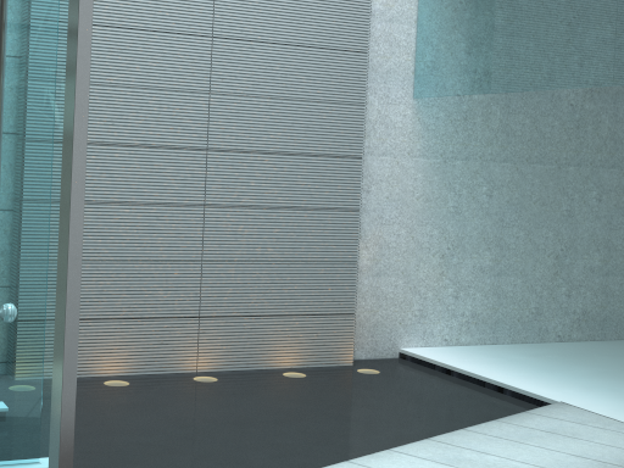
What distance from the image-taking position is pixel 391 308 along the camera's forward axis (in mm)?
6790

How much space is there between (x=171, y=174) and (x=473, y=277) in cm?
225

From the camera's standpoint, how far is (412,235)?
682 cm

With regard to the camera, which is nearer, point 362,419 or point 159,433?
point 159,433

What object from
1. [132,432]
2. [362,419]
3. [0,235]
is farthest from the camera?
[362,419]

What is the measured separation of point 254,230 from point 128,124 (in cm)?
95

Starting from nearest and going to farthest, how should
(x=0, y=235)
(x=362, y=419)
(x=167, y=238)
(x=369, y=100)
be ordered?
(x=0, y=235) → (x=362, y=419) → (x=167, y=238) → (x=369, y=100)

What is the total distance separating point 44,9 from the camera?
235 centimetres

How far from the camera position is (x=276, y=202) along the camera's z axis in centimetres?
617

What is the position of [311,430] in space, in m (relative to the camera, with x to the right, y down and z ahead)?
(0.00, 0.88, 4.86)

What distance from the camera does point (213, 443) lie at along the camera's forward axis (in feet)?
15.0

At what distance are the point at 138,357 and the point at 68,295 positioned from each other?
12.6ft

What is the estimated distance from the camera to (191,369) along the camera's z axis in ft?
19.7

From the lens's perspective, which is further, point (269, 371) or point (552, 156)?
point (552, 156)

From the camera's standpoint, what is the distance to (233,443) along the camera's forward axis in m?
4.58

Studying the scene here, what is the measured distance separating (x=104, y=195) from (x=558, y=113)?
323 cm

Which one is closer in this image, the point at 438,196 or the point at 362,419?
the point at 362,419

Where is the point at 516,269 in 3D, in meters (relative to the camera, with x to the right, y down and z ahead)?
(1.35, 0.24, 7.21)

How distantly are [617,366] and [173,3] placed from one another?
3.40 m

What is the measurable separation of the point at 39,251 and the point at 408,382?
3993mm

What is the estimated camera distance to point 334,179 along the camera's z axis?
249 inches

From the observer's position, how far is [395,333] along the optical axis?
682cm

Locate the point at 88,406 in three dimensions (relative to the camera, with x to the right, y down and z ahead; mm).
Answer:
(-1053, 810, 5103)
